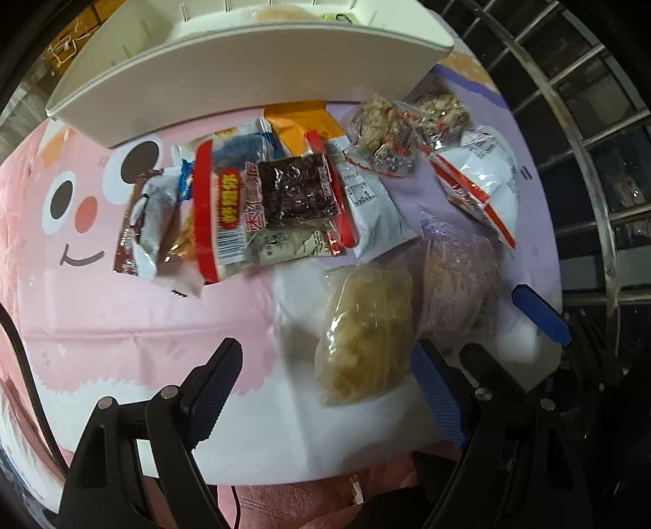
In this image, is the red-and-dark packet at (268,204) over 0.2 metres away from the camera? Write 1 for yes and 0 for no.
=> 0
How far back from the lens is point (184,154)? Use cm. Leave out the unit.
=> 13.6
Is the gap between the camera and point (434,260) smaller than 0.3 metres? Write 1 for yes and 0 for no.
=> 1
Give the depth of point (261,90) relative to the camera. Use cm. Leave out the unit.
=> 14.6
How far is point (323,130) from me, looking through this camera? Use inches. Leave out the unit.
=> 5.9
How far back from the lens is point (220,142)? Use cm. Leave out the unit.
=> 14.0
